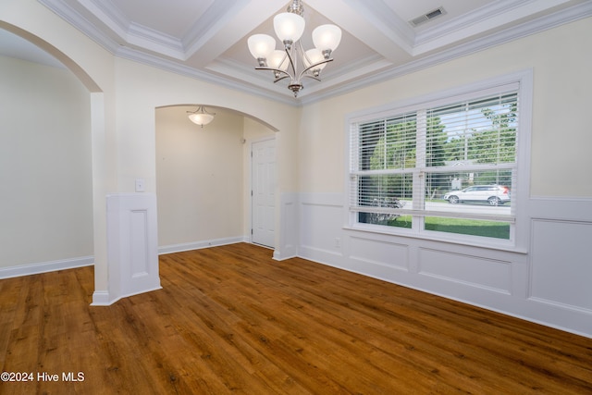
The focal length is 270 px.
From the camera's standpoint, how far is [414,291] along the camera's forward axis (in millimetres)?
3295

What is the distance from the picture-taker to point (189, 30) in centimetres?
295

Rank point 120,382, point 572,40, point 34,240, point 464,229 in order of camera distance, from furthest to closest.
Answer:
point 34,240
point 464,229
point 572,40
point 120,382

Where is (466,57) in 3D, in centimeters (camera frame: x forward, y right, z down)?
(296, 189, -155)

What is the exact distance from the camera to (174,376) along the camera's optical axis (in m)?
1.82

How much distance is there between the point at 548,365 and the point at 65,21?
4814mm

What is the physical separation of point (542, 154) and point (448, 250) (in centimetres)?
130

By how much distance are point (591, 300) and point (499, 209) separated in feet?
3.28

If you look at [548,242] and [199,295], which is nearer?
[548,242]

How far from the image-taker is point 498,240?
286cm

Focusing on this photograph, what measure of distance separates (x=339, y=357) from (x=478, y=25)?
3.37m

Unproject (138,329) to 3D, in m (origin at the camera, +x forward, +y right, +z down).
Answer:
(2.42, -1.43, 1.20)

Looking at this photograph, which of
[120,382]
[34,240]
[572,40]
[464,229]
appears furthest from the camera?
[34,240]

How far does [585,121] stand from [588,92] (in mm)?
244

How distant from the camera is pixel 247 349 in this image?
2127 mm

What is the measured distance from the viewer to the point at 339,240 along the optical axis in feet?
14.1

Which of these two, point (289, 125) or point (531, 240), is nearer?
point (531, 240)

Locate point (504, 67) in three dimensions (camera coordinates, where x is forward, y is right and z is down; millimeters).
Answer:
(2715, 2123, -1318)

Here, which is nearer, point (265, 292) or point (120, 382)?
point (120, 382)

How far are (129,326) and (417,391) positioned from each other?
244 centimetres

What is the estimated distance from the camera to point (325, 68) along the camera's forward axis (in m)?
3.86

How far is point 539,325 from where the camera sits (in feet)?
8.18

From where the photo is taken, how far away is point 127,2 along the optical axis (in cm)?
250
